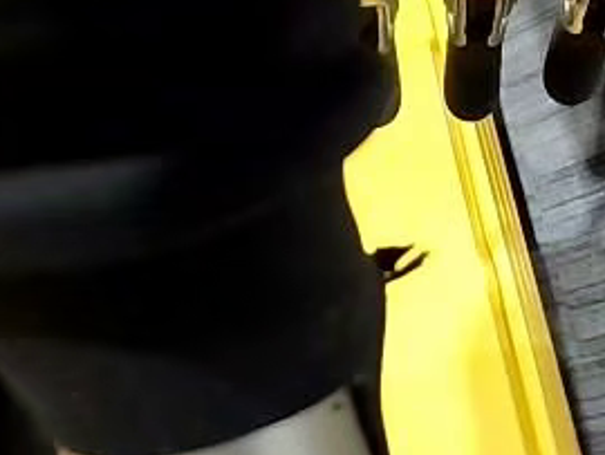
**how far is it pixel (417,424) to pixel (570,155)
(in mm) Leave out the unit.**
306

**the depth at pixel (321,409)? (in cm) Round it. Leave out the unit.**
7

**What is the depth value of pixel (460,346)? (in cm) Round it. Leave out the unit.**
41

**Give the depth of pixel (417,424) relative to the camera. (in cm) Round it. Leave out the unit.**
42

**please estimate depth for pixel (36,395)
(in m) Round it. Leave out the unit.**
0.07

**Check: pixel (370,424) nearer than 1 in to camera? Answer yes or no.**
No

